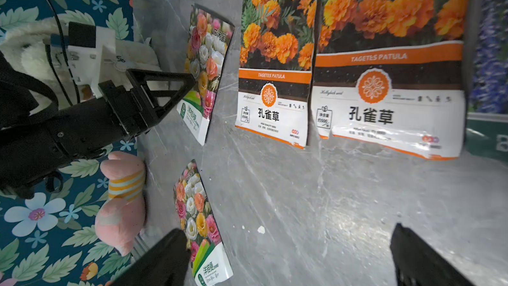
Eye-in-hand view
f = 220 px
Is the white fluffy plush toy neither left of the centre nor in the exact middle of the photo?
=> no
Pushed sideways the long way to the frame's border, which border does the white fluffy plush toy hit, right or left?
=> right
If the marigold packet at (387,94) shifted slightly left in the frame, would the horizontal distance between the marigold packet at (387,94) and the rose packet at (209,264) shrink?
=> yes
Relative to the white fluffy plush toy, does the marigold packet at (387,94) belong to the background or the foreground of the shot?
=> the foreground
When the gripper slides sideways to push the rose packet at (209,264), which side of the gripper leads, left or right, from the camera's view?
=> left
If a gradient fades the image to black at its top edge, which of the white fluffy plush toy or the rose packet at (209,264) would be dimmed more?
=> the white fluffy plush toy
